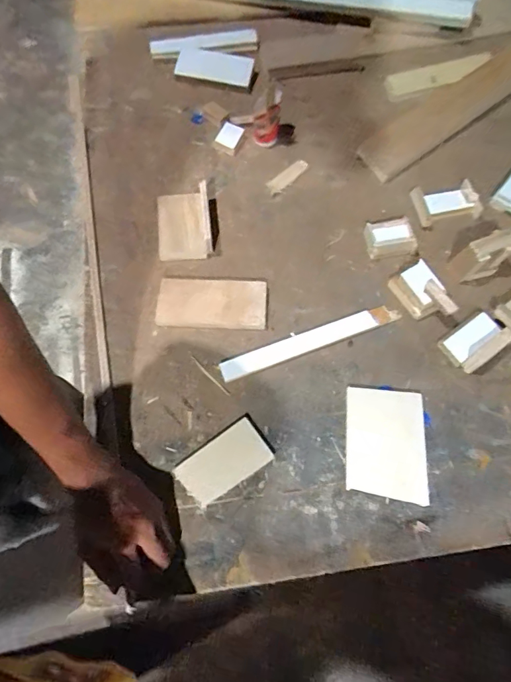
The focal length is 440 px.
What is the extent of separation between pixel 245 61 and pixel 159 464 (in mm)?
715

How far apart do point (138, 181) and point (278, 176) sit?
0.773ft

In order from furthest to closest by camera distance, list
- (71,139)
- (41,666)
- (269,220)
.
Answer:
(71,139), (269,220), (41,666)

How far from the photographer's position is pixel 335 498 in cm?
54.1

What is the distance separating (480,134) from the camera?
29.45 inches

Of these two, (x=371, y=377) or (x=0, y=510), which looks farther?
(x=371, y=377)

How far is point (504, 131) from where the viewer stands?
29.48 inches

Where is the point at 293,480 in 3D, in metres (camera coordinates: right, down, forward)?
(0.048, 0.174, 0.551)

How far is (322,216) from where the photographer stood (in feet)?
2.258

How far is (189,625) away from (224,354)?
37.12 inches

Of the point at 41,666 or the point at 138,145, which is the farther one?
the point at 138,145

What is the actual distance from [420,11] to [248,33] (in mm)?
311

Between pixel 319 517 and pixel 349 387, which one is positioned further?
pixel 349 387

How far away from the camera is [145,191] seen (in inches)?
28.92

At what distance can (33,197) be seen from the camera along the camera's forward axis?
5.431 feet

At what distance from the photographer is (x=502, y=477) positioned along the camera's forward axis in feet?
1.791

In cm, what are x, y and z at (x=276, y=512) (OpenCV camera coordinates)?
(2.5, 20.9, 53.6)

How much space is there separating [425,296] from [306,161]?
31.2 centimetres

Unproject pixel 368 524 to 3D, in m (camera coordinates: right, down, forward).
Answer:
(0.136, 0.220, 0.530)

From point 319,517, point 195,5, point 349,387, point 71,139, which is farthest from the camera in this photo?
point 71,139

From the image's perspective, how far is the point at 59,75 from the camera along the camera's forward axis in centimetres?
179.8

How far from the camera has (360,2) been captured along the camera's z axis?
796mm

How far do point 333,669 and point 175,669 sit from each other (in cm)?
40.3
